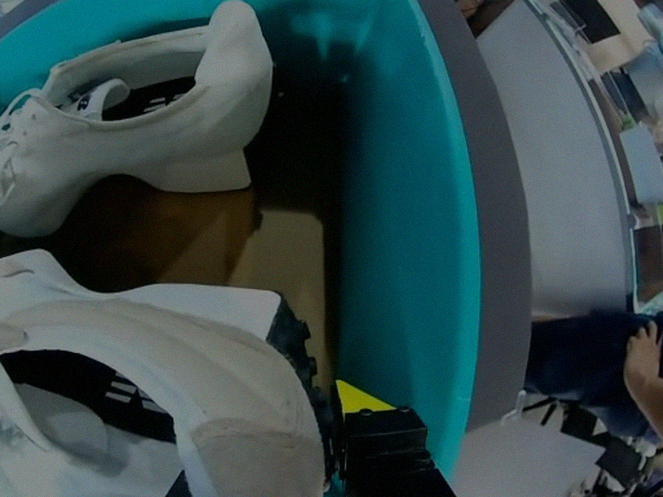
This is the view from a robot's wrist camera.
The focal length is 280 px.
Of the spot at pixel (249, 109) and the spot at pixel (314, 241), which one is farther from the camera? the spot at pixel (314, 241)
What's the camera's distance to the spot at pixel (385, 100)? around 137 mm
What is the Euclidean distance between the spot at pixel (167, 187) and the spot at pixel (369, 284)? around 157 mm
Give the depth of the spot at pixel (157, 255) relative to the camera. around 178 mm
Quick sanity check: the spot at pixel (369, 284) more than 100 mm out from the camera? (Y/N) Y
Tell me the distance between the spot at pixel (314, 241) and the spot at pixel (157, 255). around 118 mm
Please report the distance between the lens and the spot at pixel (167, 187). around 178 mm
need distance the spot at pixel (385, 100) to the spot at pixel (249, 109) around 72 mm
